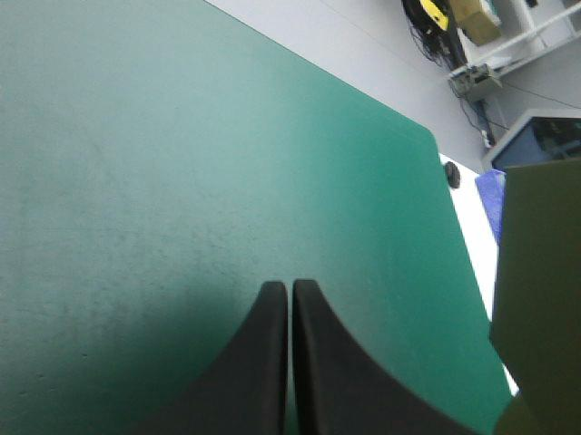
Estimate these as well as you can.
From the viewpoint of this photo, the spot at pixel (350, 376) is 7.3 cm away.
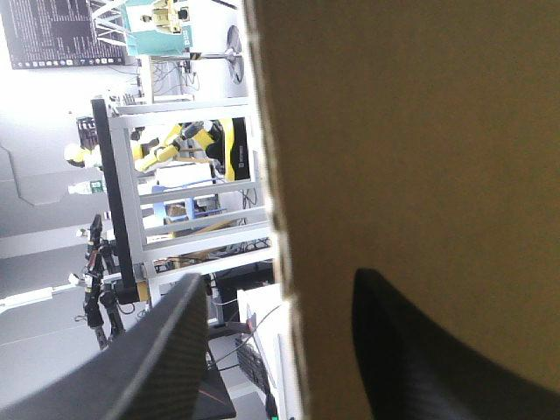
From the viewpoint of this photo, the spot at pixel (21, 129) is 425.3 cm away.
